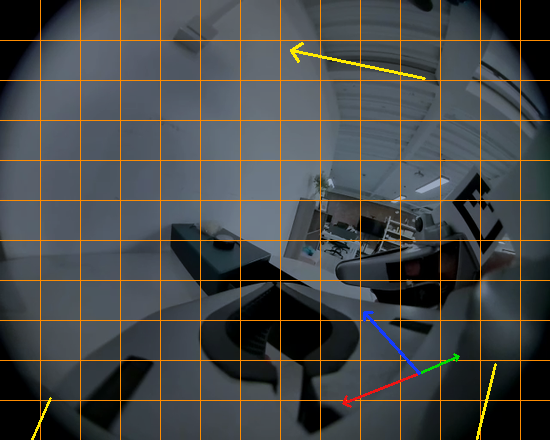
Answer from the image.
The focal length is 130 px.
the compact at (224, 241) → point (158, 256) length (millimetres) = 180
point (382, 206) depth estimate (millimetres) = 3723
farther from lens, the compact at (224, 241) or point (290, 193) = point (290, 193)
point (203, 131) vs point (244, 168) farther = point (244, 168)
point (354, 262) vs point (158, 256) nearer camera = point (354, 262)
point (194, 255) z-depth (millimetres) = 224
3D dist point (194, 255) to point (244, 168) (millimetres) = 355
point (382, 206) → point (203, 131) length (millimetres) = 5221
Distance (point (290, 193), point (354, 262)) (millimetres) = 768
